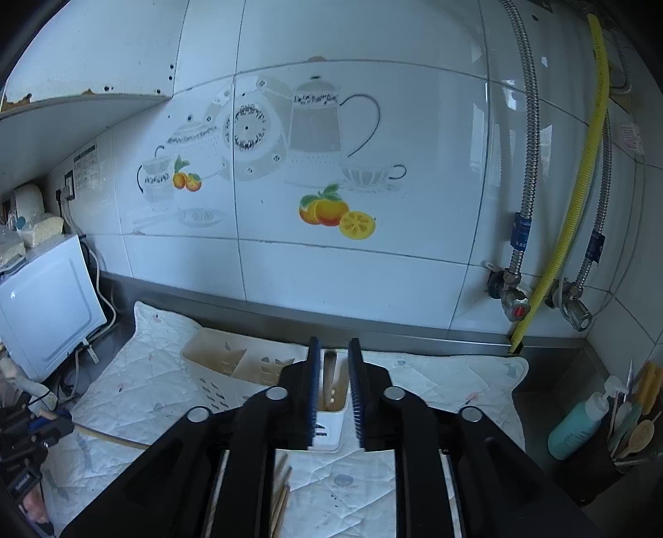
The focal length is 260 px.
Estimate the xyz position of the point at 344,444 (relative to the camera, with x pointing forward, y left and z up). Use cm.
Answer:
(30.0, -1.9, -22.4)

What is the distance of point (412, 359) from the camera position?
1.146 feet

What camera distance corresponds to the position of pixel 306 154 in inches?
11.32

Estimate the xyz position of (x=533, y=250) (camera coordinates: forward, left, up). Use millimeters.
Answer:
(270, -282, 43)

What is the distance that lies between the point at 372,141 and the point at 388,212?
3.54 inches

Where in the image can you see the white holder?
(232, 368)

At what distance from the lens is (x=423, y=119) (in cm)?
23.8

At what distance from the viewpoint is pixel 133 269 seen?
1.499 feet

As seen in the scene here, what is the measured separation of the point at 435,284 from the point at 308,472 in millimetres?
305

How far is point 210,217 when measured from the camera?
355 millimetres

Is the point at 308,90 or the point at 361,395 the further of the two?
the point at 308,90

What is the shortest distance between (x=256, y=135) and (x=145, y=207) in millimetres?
270

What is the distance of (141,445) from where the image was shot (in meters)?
0.239

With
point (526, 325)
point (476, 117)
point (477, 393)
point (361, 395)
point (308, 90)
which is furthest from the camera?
point (477, 393)

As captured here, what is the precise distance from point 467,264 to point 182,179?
44.3cm

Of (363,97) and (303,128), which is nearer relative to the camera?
(363,97)

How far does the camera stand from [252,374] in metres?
0.276

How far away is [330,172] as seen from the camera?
0.293m
